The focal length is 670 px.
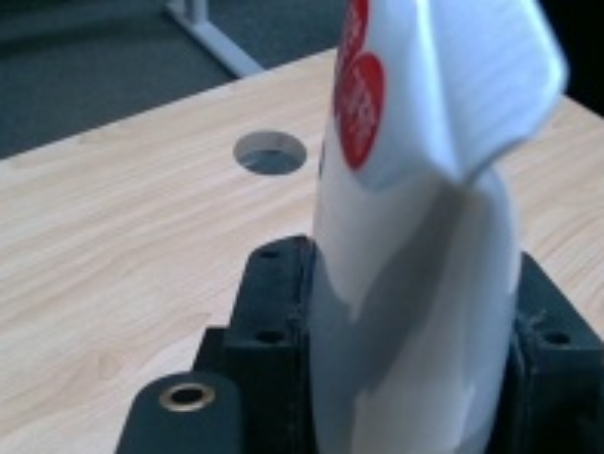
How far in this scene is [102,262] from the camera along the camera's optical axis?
37.5 centimetres

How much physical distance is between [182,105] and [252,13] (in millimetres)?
1511

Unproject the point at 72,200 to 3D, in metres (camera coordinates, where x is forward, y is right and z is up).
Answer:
(0.407, -0.139, 0.015)

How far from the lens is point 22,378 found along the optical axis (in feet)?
1.042

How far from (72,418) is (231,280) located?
11.2 centimetres

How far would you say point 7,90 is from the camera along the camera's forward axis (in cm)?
153.6

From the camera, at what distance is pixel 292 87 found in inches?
20.23

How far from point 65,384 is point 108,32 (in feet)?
5.212

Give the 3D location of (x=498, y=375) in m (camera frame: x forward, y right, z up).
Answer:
(0.076, 0.023, -0.017)

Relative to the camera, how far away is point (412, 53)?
6.6cm

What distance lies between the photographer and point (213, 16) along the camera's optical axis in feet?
6.142

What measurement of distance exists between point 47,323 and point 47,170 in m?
0.122

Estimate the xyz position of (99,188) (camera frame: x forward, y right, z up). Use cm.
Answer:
(41.6, -12.5, 2.3)

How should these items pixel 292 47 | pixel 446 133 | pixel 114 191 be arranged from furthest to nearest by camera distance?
pixel 292 47 > pixel 114 191 > pixel 446 133

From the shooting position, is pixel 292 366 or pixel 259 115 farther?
pixel 259 115

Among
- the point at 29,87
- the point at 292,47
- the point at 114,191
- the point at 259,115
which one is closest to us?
the point at 114,191

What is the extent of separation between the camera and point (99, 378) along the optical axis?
1.055 ft

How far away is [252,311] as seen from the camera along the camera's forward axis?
0.086 meters

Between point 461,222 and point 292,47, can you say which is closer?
point 461,222

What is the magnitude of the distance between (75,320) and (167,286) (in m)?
0.051

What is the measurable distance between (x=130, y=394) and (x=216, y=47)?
1.502 metres

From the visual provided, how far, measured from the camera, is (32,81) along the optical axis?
1.565 meters

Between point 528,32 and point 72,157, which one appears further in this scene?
point 72,157
